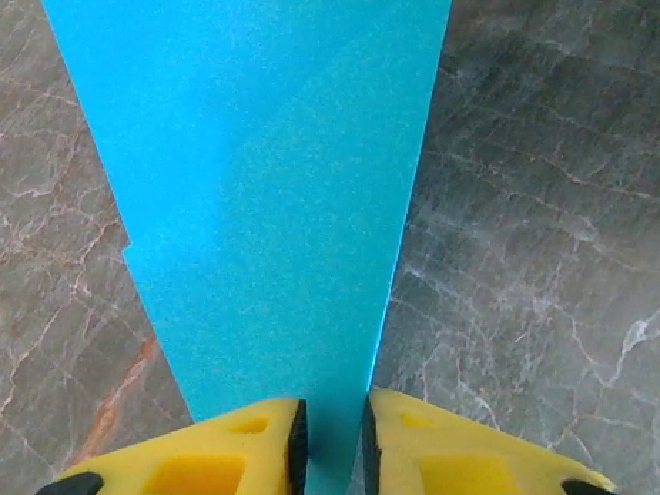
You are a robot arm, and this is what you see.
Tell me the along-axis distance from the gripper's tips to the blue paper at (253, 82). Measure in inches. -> 1.3
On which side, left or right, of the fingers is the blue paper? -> left
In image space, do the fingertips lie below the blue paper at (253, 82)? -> yes
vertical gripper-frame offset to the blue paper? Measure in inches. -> up by 2.0
